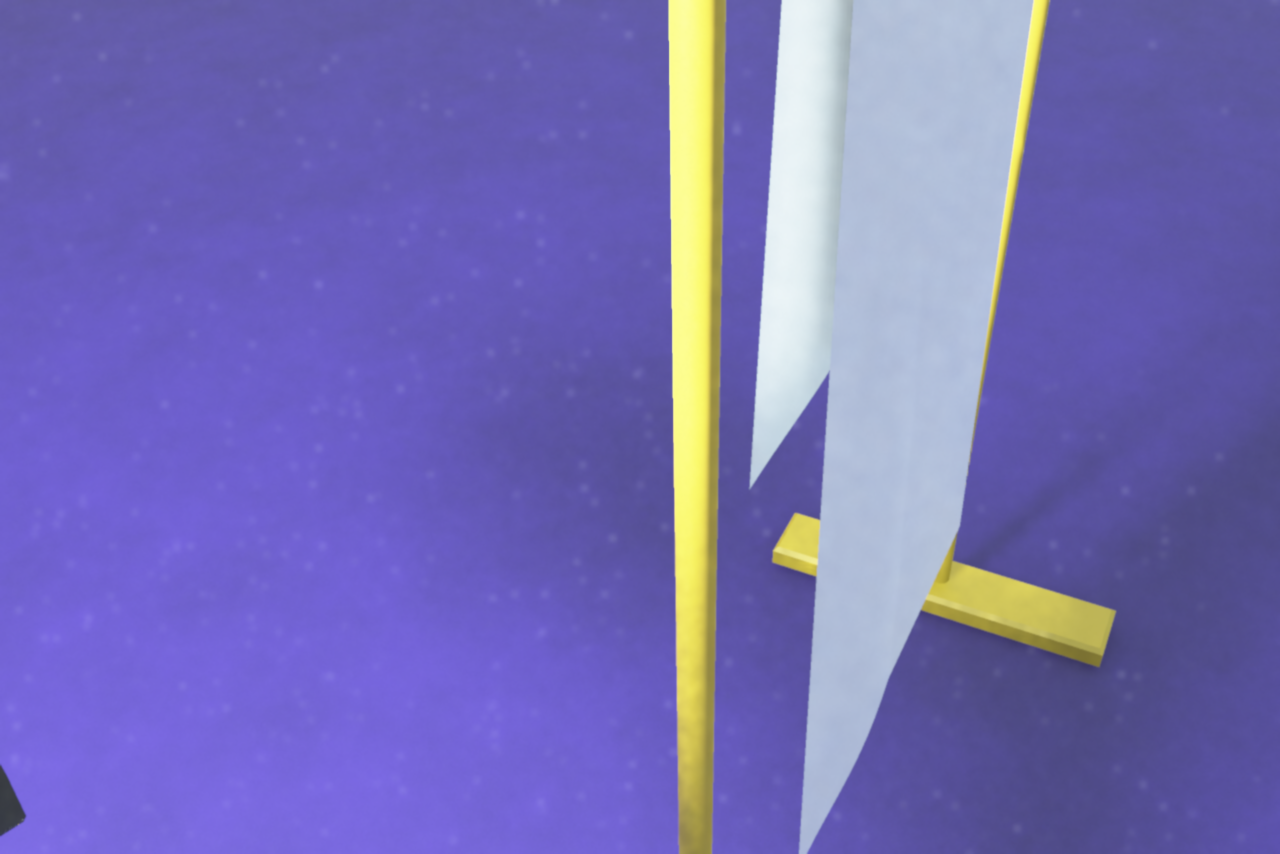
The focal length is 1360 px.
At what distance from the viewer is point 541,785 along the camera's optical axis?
0.58 m

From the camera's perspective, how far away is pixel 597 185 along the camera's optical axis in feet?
3.19

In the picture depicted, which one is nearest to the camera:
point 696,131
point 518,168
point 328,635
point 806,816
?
point 696,131

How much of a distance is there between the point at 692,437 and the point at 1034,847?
0.38 m

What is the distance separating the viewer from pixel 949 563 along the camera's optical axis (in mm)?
643

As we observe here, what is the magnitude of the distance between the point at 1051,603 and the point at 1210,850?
131mm

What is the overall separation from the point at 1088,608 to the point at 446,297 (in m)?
0.44

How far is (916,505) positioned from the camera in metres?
0.45

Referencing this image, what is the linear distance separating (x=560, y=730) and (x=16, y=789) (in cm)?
23.5

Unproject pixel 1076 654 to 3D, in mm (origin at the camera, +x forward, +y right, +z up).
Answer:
(624, 200, -104)

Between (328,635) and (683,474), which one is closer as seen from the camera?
(683,474)

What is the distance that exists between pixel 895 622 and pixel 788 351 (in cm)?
17.3

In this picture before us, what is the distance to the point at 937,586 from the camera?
2.131ft

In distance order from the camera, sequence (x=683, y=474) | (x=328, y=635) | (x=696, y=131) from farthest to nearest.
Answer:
(x=328, y=635) > (x=683, y=474) > (x=696, y=131)

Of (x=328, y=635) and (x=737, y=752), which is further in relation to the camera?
(x=328, y=635)

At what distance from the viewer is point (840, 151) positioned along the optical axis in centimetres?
32.6

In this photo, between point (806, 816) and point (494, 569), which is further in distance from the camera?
point (494, 569)

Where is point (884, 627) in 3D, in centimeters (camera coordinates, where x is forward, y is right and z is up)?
(45.3, 8.1, -6.7)

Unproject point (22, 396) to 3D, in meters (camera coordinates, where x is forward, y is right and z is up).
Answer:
(0.800, -0.362, 0.018)

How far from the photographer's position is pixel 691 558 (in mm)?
275

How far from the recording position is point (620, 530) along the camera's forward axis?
0.70 meters

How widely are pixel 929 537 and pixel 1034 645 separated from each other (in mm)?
170

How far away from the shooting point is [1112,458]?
73.4 centimetres
